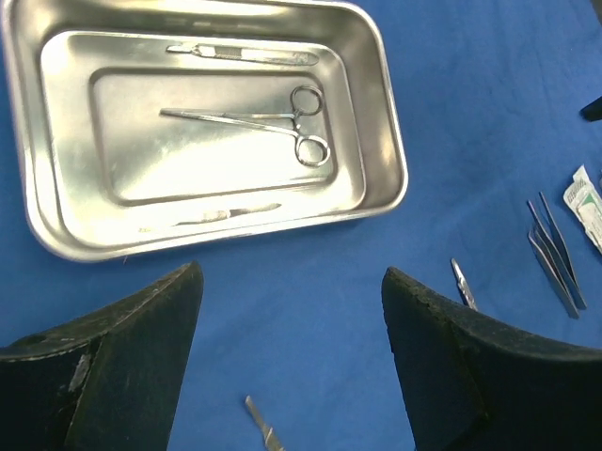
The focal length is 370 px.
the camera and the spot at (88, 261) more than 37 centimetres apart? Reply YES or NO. NO
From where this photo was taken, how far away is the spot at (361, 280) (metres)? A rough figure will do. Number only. 0.30
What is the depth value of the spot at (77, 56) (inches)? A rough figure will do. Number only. 9
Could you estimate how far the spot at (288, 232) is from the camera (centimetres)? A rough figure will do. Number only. 28
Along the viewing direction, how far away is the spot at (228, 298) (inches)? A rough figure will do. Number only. 10
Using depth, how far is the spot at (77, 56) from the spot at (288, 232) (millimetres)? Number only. 184
